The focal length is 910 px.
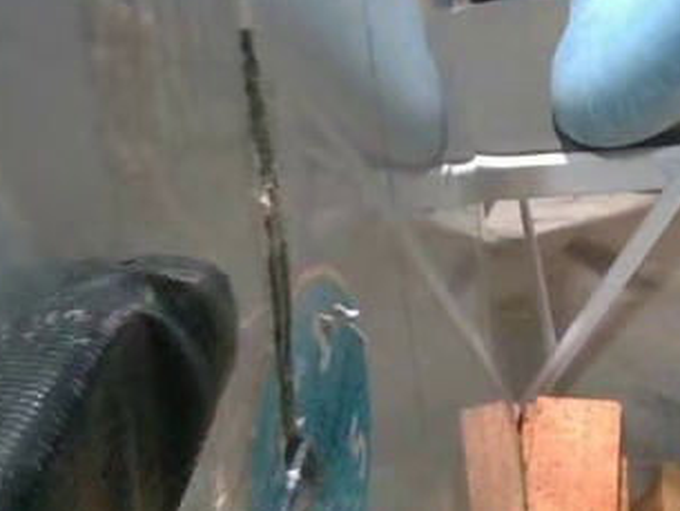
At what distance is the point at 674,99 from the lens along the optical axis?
666 mm

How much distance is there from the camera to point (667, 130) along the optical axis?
0.757m

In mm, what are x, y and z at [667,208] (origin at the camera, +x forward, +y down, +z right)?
(770, -42, 289)

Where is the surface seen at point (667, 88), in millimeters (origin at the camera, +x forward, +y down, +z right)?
(660, -127, 248)

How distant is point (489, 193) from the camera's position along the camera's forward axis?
79.7 centimetres

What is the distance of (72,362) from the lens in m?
0.072

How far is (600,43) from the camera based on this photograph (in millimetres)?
714

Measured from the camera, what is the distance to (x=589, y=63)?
2.344ft

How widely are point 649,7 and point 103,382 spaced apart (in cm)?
67.2

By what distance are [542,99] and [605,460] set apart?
337 mm

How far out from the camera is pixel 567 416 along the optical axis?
81.3 cm

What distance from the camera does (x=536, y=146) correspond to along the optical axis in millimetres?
782

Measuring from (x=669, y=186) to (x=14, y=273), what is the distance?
738 mm

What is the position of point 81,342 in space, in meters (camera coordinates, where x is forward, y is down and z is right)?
(0.074, 0.007, -0.020)

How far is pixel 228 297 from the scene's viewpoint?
3.87 inches
